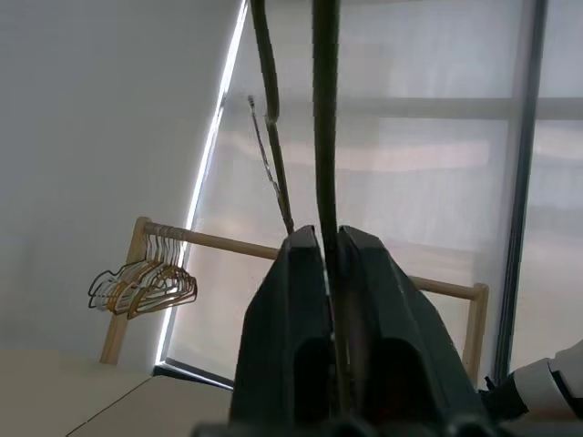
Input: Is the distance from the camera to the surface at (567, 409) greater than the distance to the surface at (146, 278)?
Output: No
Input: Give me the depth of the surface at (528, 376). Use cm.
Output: 37.1cm
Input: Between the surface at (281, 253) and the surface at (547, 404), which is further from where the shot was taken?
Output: The surface at (547, 404)
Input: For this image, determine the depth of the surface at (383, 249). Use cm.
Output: 7.9cm
